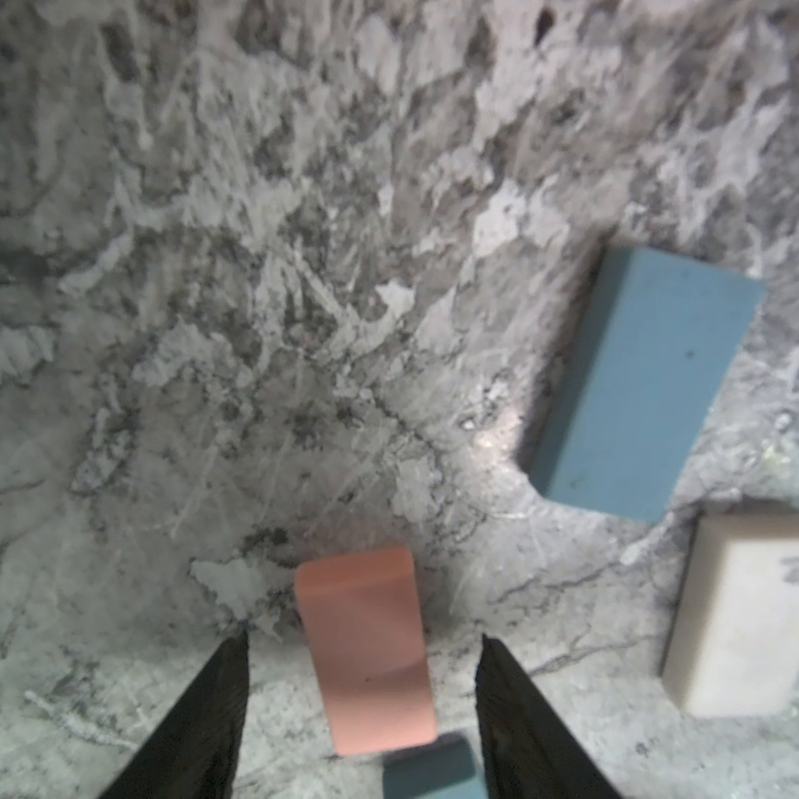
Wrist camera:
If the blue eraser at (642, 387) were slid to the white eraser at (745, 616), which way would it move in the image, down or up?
Down

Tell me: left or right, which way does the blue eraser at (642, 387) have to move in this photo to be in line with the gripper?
Left

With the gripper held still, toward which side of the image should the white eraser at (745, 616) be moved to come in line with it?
Left

